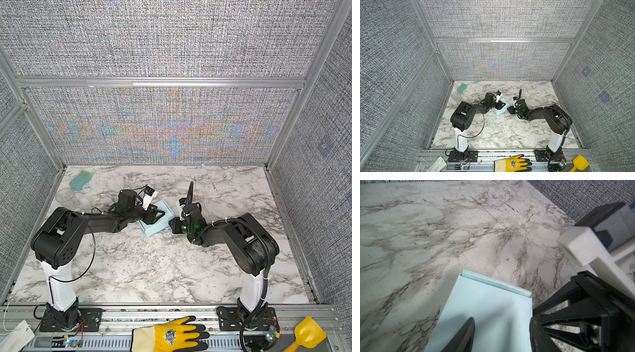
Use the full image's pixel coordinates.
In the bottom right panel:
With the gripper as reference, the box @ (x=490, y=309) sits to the left.
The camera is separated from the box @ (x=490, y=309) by 110 millimetres.
